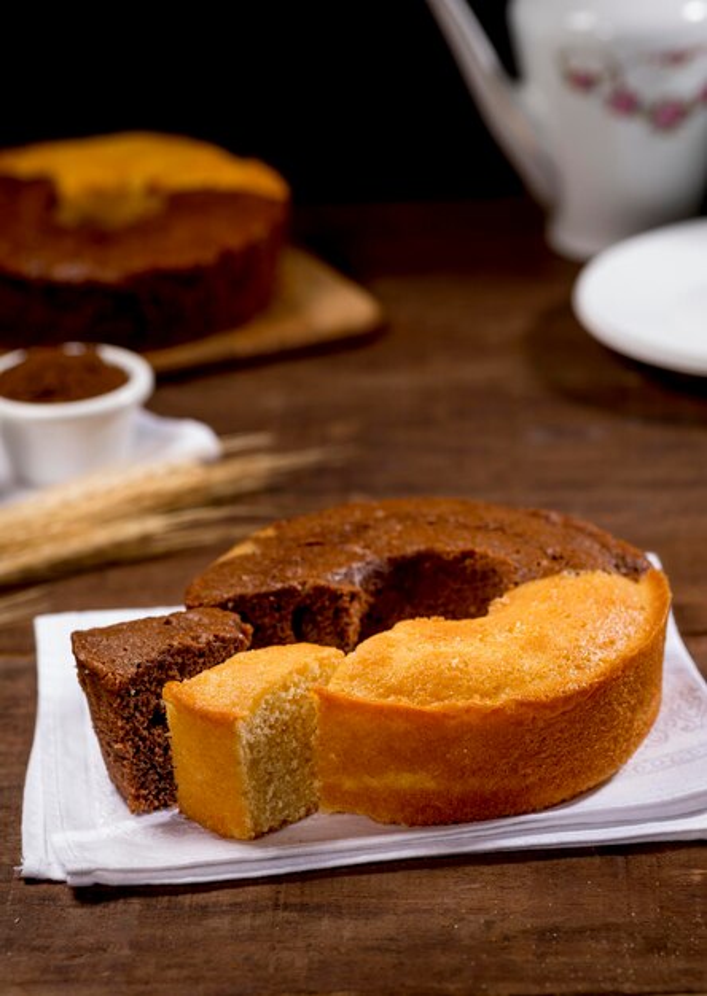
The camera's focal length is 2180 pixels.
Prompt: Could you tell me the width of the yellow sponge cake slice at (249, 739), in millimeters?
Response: 59 millimeters wide.

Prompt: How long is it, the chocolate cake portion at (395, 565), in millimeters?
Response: Probably 191 millimeters.

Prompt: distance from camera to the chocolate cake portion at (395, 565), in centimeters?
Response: Around 91.3 centimeters.

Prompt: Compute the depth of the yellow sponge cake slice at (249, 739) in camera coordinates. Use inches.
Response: 32.2 inches or so.

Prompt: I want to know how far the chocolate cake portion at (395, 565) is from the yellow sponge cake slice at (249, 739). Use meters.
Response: I'd say 0.126 meters.

